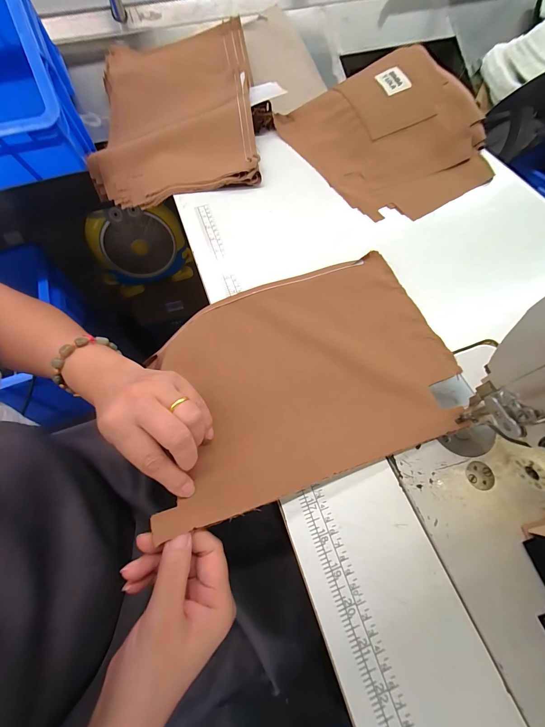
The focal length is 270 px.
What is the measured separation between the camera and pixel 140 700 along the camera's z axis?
0.164 metres

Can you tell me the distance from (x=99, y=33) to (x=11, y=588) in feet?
3.216

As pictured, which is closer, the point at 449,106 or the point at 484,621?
the point at 484,621

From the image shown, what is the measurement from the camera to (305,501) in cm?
24.8

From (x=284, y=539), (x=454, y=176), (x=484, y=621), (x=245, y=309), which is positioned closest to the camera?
(x=484, y=621)

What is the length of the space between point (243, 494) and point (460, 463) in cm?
20.6

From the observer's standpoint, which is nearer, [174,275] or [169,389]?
[169,389]

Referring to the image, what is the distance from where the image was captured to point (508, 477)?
0.832ft

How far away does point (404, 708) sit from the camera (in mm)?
192

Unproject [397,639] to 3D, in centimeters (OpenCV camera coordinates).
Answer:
(9.5, 21.0, 20.8)

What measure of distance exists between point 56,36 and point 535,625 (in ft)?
3.871

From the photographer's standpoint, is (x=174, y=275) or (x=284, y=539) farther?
(x=174, y=275)

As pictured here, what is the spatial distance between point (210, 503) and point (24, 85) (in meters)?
0.841

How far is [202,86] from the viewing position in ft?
1.832

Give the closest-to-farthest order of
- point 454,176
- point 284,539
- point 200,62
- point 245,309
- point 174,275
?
point 245,309
point 284,539
point 454,176
point 200,62
point 174,275

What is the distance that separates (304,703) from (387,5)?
68.51 inches

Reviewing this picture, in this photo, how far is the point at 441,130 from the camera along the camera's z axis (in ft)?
1.445

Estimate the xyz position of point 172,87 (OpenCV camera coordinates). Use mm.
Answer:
(-206, -570, 564)

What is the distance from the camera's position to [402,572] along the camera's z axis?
0.739 ft

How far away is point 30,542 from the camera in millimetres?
217

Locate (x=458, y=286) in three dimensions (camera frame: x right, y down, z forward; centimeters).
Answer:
(32.8, -13.6, 48.3)

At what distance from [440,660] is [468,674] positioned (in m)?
0.019

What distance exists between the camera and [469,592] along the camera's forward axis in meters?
0.219
